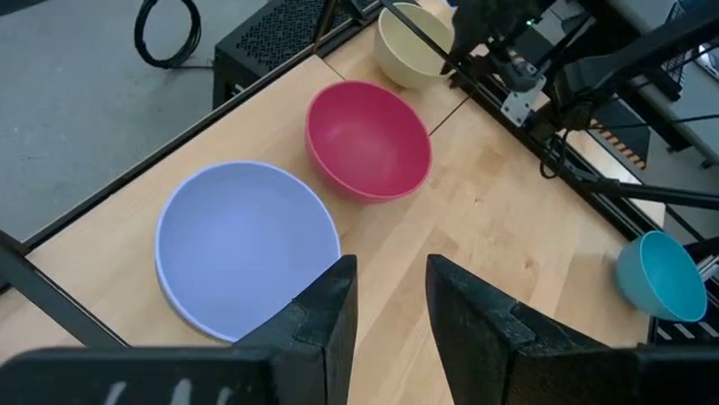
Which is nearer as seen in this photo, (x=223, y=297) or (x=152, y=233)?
(x=223, y=297)

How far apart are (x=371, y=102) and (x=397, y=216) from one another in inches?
6.45

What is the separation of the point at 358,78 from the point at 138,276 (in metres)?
0.425

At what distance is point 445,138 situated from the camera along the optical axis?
2.022 ft

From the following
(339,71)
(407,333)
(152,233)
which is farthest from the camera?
(339,71)

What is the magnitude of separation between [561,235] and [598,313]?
0.452 feet

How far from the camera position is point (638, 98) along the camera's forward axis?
0.858 metres

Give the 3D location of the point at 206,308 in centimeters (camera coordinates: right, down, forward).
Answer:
(-11.6, 7.6, 26.8)

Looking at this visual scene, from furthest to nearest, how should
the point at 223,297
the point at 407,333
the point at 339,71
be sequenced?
1. the point at 339,71
2. the point at 407,333
3. the point at 223,297

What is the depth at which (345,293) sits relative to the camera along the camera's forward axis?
0.076 m

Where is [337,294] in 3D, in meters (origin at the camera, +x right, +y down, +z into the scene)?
(-0.005, 0.018, 0.075)

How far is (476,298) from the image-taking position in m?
0.074

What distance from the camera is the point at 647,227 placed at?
2.351 feet

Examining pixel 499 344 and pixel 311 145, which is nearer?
pixel 499 344

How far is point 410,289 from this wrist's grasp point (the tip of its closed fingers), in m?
0.385

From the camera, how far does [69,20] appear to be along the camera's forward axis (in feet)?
4.290

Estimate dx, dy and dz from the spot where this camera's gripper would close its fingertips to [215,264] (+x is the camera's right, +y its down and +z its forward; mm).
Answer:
(-131, 29, 189)

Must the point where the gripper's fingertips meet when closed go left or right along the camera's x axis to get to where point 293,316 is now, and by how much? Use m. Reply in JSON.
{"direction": "left", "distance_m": 0.023}

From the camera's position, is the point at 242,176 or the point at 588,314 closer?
the point at 242,176

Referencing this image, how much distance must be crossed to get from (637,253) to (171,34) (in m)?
1.606

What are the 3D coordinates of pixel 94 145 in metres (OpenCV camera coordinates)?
(-0.875, -0.197, 1.179)

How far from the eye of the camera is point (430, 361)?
45.1 centimetres

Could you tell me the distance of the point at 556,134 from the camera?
0.697 m

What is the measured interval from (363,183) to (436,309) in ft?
1.138

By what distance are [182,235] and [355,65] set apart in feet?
1.403

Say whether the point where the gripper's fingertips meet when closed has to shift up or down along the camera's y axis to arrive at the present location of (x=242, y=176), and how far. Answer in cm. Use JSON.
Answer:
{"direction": "up", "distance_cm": 4.5}

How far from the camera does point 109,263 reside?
32.2cm
